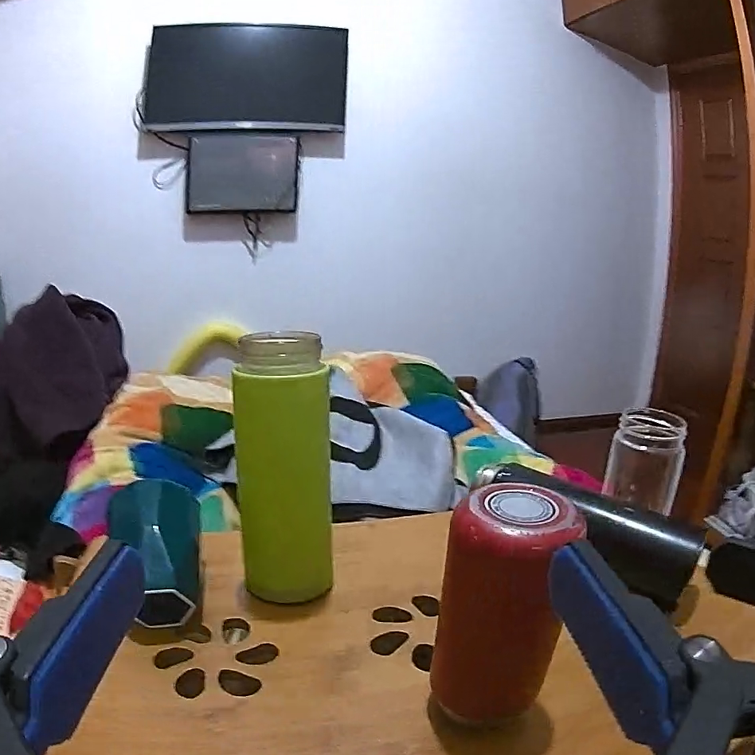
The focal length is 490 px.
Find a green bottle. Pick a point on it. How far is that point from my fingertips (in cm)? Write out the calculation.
Where the fingertips would meet: pixel (347, 533), depth ≈ 13.1 cm
Green bottle: pixel (283, 477), depth ≈ 29.9 cm
Ahead = object depth - fingertip depth = 29.9 - 13.1 = 16.8 cm
Right of the fingertips ≈ -4.0 cm
Down from the fingertips ≈ 0.9 cm
Straight-line distance = √(ahead² + right² + down²) = √(16.8² + (-4.0)² + 0.9²) = 17.3 cm
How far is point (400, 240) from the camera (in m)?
1.848
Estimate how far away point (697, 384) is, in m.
2.020
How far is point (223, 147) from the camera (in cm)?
151.0
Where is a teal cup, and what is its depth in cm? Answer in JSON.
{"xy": [158, 557], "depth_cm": 28.3}
